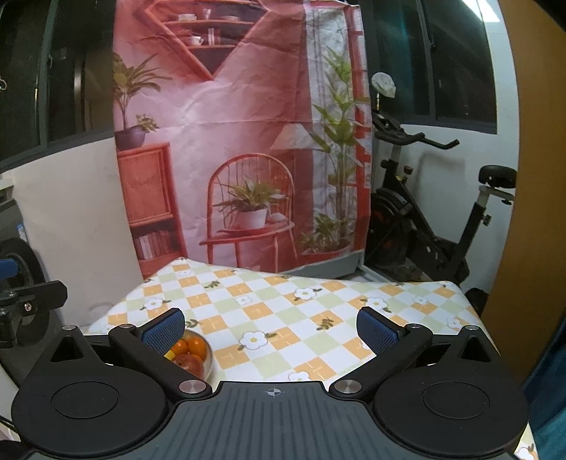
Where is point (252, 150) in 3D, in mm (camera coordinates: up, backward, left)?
(408, -1059, 80)

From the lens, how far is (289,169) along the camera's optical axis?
45.85 inches

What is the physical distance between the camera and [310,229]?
1.33m

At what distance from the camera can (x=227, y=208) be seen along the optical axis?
1.10 meters

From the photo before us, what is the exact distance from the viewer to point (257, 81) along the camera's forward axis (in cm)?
95.1

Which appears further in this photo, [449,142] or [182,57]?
[449,142]

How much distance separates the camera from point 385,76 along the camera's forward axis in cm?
145.6

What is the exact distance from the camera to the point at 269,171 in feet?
3.70

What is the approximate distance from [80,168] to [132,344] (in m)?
1.34

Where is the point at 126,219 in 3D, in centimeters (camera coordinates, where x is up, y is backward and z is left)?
(14.2, -117.7, 72.8)

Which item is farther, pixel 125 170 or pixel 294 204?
pixel 294 204

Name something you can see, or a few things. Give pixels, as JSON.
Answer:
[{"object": "red apple", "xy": [189, 364]}]

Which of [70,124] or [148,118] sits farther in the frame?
[70,124]

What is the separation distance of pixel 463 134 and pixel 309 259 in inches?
45.26

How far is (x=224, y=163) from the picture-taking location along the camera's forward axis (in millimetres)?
1026

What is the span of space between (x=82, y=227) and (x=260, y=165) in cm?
94.4

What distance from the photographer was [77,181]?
3.300 feet

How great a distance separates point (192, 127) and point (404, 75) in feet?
5.14
